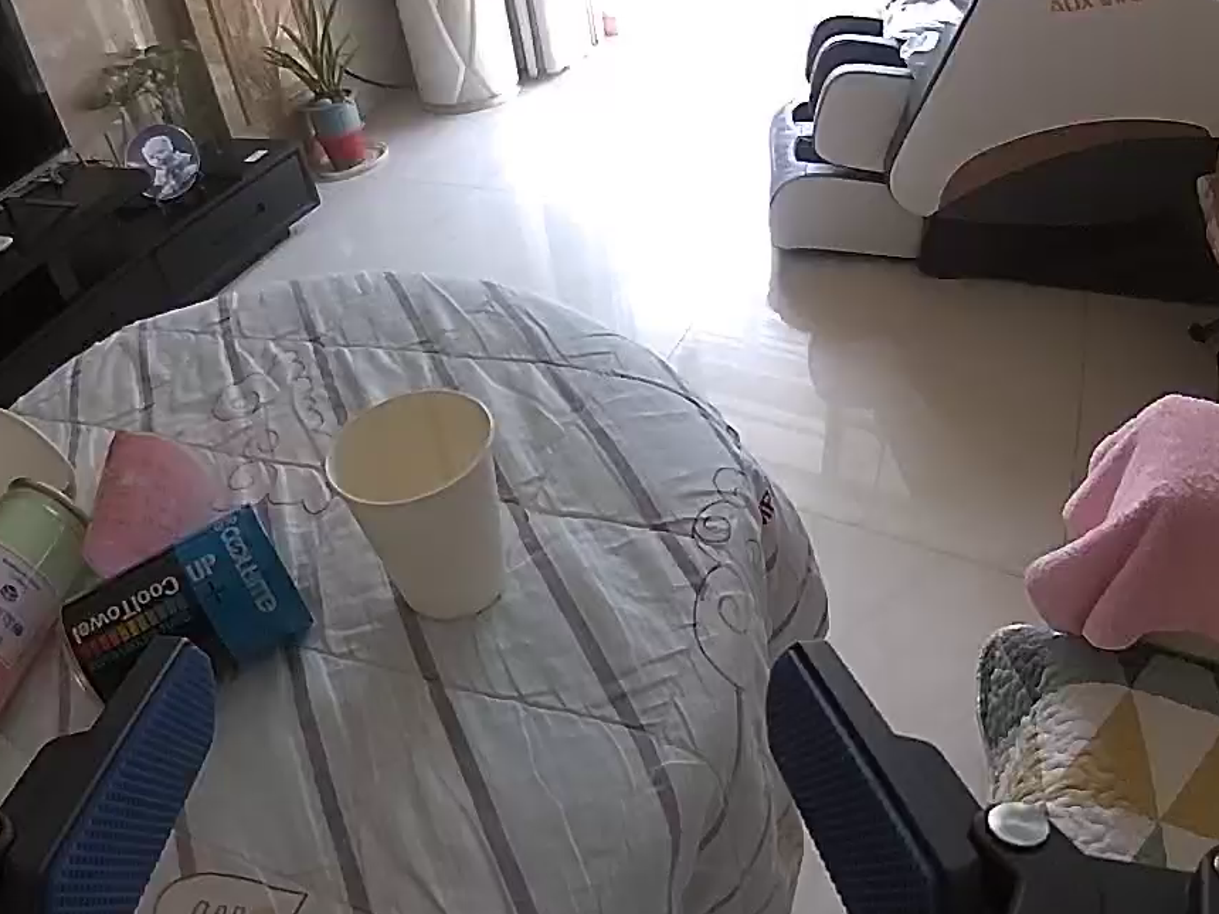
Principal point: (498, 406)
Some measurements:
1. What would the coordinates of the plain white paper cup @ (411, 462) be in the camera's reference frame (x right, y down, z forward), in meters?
(-0.034, 0.016, 0.399)
